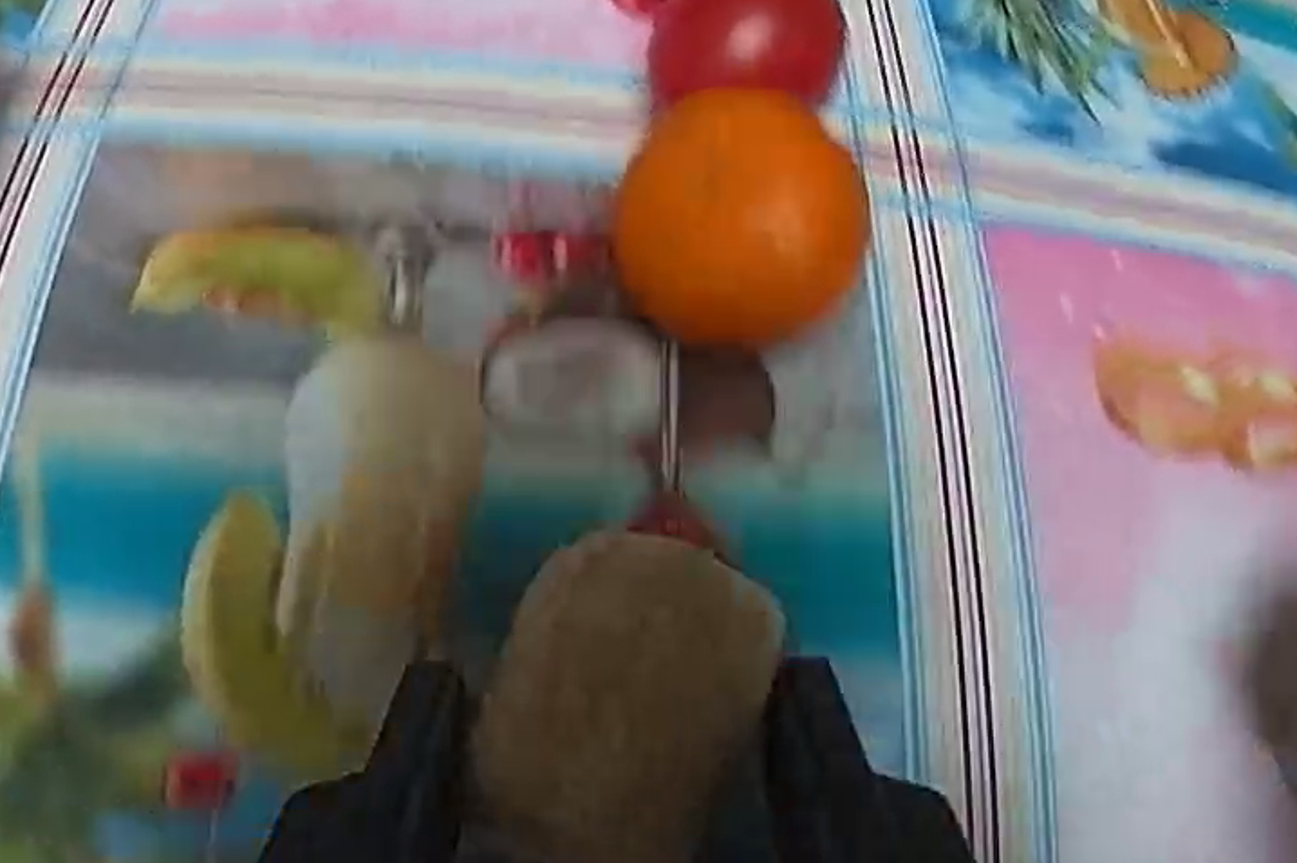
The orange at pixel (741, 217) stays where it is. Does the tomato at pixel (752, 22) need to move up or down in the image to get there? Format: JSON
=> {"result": "down"}
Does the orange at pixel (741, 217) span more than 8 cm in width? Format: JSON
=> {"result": false}
